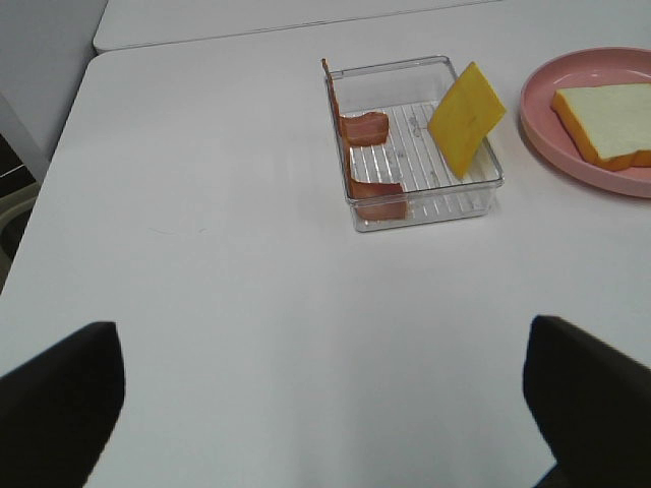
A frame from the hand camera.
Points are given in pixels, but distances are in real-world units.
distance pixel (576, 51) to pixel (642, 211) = 8.0 in.
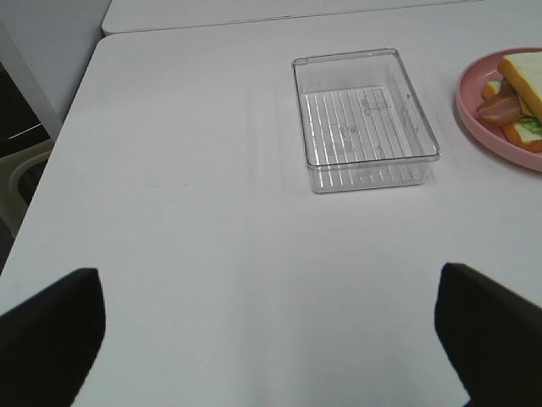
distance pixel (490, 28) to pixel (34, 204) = 26.2 in.
